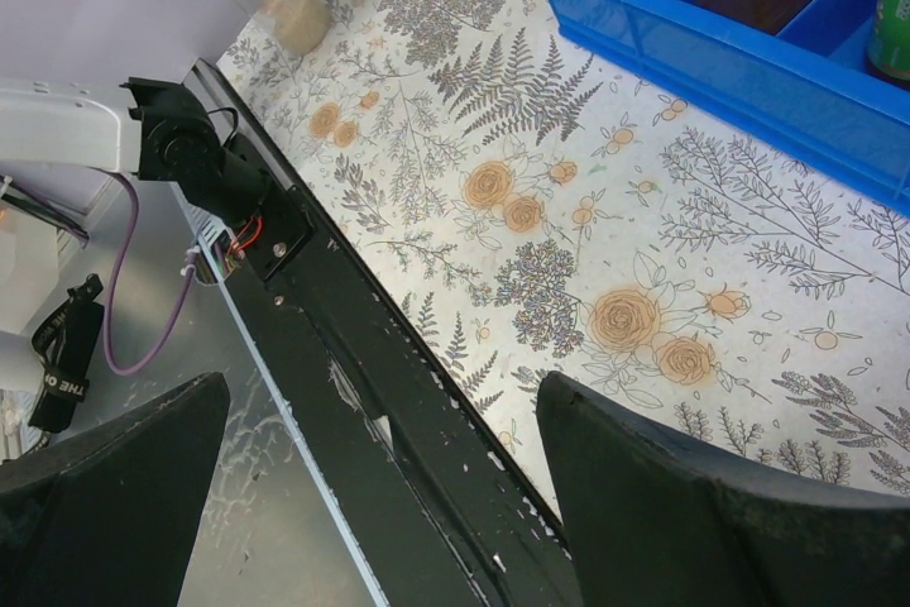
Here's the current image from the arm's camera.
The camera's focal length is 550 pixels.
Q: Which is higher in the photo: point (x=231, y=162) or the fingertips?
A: point (x=231, y=162)
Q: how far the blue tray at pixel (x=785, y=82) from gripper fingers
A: 9.6 in
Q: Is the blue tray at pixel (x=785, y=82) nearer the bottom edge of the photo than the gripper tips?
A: no
